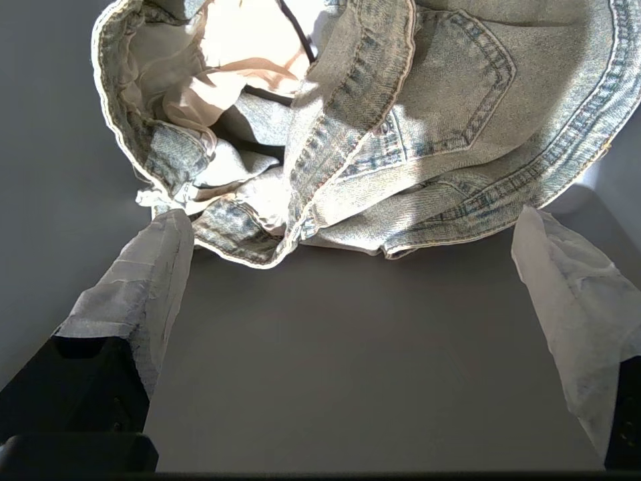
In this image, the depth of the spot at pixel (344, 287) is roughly 28.6 cm.
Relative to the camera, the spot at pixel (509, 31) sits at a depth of 24.9 cm.
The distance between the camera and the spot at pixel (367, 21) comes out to 23.2 cm.
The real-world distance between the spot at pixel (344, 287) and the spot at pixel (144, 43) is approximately 19.5 cm.
